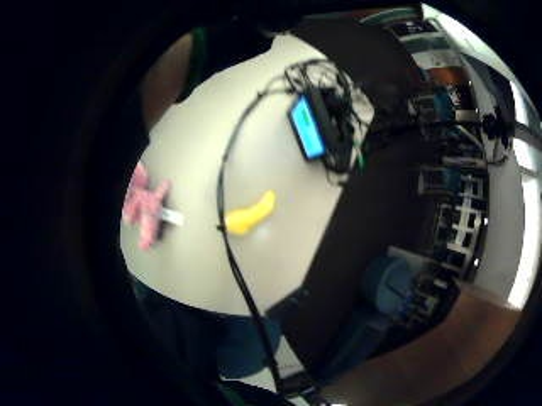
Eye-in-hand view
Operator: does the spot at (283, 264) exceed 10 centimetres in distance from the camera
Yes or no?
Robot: Yes.
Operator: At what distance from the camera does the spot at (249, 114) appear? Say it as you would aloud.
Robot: Twenty-two centimetres.
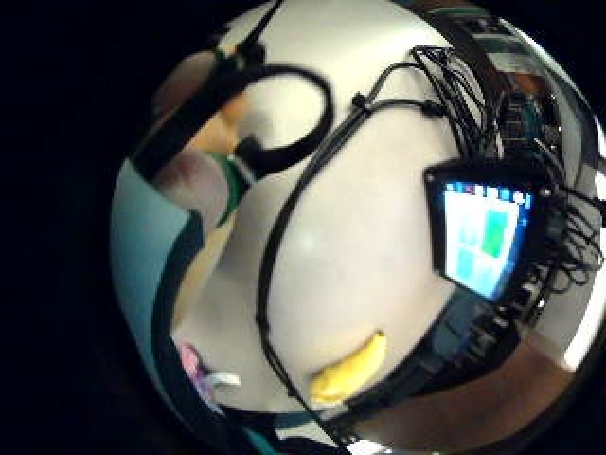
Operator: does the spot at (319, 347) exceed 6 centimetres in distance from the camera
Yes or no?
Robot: Yes.
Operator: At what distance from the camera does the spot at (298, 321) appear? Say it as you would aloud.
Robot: Eleven centimetres.
